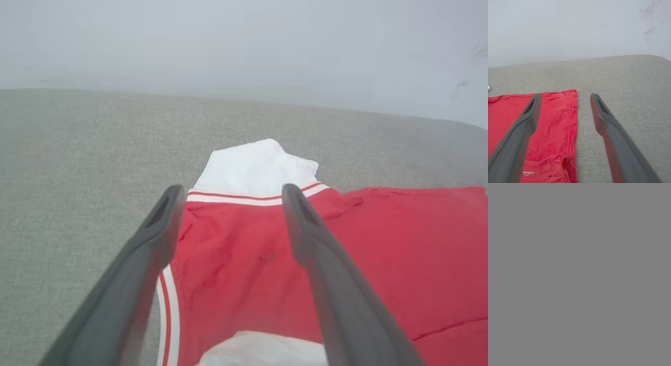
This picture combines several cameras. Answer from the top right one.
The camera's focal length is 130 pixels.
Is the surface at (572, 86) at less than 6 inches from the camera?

no

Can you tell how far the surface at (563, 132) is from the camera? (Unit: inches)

about 9.0 inches

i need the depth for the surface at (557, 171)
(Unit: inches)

about 7.1 inches

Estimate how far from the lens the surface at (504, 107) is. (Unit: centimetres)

about 27.6 centimetres

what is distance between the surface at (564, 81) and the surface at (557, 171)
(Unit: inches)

about 8.9 inches

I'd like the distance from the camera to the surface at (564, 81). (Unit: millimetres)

about 350 millimetres

